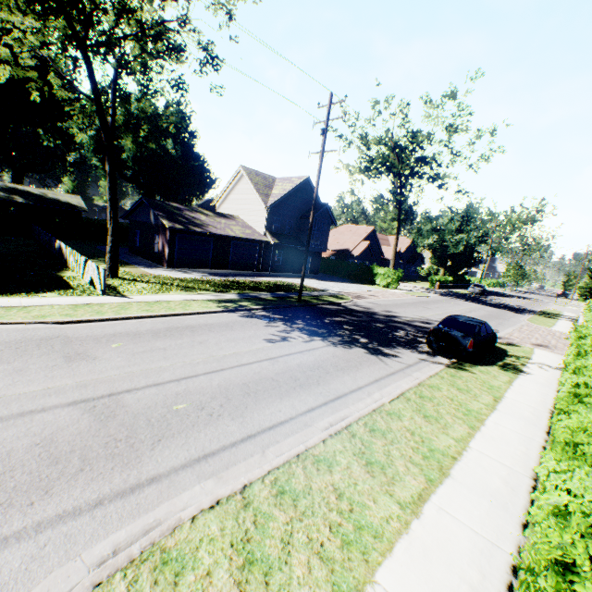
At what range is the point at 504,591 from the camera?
3.53 meters

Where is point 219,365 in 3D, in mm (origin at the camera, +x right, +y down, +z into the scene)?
(-2189, 2004, 8492)

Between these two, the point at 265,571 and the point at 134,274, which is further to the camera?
the point at 134,274

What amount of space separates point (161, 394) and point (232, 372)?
202 centimetres

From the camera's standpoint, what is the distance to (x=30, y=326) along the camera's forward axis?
29.9ft

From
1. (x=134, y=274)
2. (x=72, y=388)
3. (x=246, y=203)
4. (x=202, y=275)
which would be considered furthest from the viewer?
(x=246, y=203)

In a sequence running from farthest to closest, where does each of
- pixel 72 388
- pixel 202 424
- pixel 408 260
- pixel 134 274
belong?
pixel 408 260 > pixel 134 274 > pixel 72 388 > pixel 202 424

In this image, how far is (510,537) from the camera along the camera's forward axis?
14.0 ft

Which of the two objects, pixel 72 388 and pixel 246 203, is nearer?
pixel 72 388

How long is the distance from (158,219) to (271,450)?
2574 cm

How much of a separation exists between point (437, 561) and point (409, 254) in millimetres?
59123

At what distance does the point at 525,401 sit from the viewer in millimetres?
8984

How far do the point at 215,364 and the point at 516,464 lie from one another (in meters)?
7.35

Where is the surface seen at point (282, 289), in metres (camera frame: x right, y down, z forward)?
(-1.01, -0.45, 22.39)

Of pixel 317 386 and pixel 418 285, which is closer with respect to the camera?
pixel 317 386

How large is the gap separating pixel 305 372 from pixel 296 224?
2798cm

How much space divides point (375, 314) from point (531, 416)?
11112mm

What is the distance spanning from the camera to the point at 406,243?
56125mm

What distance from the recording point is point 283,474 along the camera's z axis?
188 inches

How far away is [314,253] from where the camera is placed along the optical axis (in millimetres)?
38188

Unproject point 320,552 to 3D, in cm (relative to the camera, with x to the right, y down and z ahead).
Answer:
(30, 316, 365)

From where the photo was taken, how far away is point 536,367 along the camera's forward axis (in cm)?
1260

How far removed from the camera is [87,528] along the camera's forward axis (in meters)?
3.61
